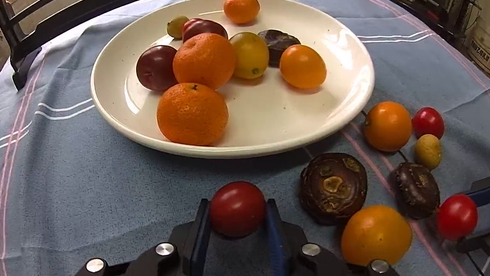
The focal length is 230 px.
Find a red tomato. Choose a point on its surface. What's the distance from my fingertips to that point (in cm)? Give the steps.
Where the fingertips would meet: at (236, 209), depth: about 13.1 cm
Red tomato: at (236, 210), depth: about 10.7 cm
Forward = object depth - fingertip depth = 10.7 - 13.1 = -2.4 cm
Right of the fingertips: about 0.0 cm
Down from the fingertips: about -0.6 cm
Total distance = sqrt(forward^2 + right^2 + down^2) = sqrt((-2.4)^2 + 0.0^2 + (-0.6)^2) = 2.5 cm
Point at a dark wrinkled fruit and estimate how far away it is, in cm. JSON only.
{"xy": [332, 193], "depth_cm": 11.6}
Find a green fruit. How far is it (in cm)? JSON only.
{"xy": [174, 26], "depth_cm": 22.1}
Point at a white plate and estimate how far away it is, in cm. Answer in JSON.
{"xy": [272, 116], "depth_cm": 16.5}
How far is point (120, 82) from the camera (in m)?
0.19
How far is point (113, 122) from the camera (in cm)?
12.6
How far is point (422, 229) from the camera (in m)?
0.11
